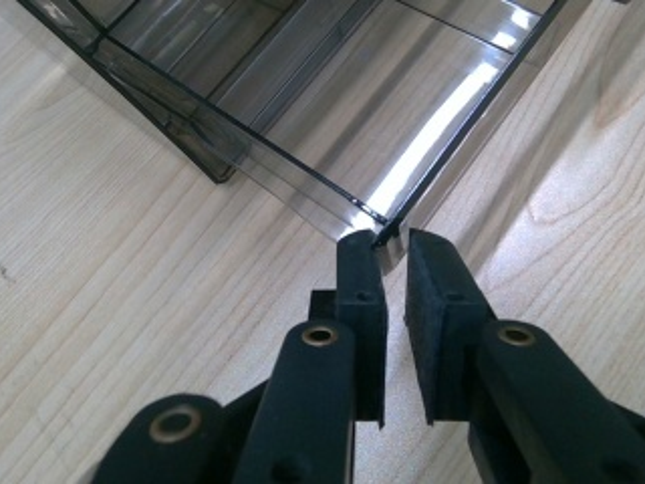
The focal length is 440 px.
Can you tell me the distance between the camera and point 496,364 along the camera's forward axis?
6.2 centimetres

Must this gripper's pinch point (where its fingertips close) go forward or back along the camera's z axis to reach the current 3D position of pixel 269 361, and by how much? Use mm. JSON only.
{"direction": "forward", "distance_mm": 37}

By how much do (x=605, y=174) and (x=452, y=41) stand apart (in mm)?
80

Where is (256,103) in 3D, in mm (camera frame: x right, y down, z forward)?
(-28, -59, 188)

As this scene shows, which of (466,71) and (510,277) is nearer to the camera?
(510,277)

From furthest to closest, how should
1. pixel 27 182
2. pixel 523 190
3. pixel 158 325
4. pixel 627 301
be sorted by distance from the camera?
pixel 27 182, pixel 158 325, pixel 523 190, pixel 627 301

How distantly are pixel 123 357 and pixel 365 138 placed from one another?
0.12 m

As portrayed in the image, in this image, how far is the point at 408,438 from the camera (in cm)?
12.9

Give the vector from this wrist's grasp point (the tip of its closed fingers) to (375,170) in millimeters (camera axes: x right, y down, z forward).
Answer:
(5, -34, 51)

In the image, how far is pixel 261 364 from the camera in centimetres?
15.0

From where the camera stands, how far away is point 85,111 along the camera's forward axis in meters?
0.22

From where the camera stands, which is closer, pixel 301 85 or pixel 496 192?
pixel 496 192

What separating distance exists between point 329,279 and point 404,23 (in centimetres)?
11.5

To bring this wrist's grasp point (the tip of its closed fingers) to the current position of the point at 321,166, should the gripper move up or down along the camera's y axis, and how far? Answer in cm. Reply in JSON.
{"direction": "up", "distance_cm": 3.7}

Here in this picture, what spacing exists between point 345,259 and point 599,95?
123 millimetres

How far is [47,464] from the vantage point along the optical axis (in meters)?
0.16

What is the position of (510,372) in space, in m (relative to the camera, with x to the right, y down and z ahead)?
(0.026, 0.018, 0.060)

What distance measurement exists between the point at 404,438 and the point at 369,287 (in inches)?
2.91

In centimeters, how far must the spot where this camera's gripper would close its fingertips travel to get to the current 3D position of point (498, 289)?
4.8

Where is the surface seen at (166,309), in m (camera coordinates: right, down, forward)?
(-0.059, 0.026, 0.168)

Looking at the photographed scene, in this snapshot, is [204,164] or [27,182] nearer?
[204,164]

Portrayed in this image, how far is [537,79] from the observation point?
15.8 centimetres

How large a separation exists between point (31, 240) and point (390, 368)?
17.0 cm

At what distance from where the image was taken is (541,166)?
14.6cm

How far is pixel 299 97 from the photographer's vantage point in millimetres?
185

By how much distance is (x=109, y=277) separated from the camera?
181mm

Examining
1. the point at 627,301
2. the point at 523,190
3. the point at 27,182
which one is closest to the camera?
the point at 627,301
